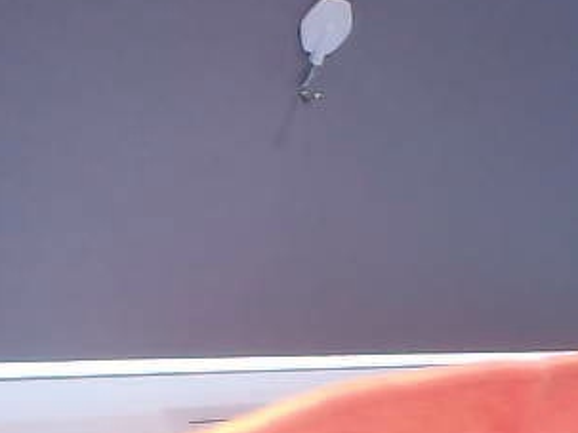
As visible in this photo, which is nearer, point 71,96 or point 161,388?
point 71,96

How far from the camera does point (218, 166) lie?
473mm

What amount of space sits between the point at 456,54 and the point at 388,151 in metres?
0.068

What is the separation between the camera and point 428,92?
0.522m

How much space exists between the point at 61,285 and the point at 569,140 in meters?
0.364

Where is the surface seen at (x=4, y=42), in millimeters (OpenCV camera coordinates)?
(-123, -75, 370)

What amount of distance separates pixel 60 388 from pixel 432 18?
303 mm

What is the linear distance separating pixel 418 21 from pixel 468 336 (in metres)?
0.317

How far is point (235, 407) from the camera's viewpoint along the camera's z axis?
56.7 centimetres

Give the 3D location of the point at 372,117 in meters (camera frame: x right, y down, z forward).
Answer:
(0.048, -0.057, 0.511)

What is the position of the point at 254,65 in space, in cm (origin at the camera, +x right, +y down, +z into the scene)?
(-1.8, -7.7, 44.6)

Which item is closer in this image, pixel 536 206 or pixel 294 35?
pixel 294 35

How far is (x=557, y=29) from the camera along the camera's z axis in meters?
0.546

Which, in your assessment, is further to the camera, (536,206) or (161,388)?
(536,206)

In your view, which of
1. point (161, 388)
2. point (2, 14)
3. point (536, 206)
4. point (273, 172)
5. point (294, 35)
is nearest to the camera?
point (2, 14)

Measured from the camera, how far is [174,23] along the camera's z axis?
0.408 m

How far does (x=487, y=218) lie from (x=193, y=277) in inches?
9.04

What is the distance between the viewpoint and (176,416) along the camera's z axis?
53.4 centimetres

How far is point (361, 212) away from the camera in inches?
21.89

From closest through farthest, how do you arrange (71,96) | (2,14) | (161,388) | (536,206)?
(2,14), (71,96), (161,388), (536,206)

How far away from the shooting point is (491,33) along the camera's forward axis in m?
0.518

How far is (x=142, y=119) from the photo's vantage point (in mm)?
429

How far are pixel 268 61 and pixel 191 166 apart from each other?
0.068m
